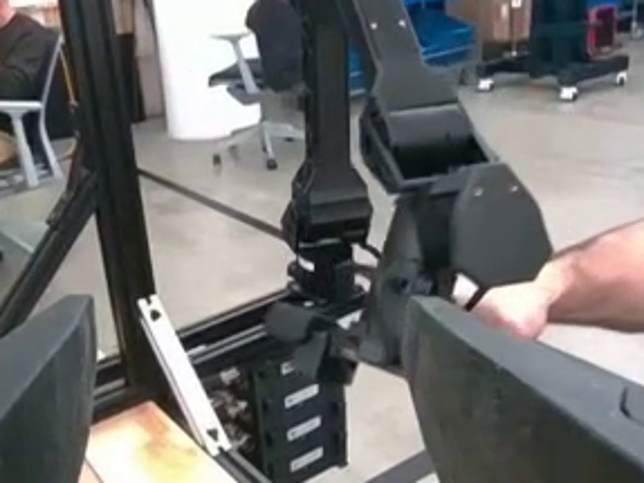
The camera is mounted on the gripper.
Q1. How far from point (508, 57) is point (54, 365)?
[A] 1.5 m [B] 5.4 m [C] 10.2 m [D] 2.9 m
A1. B

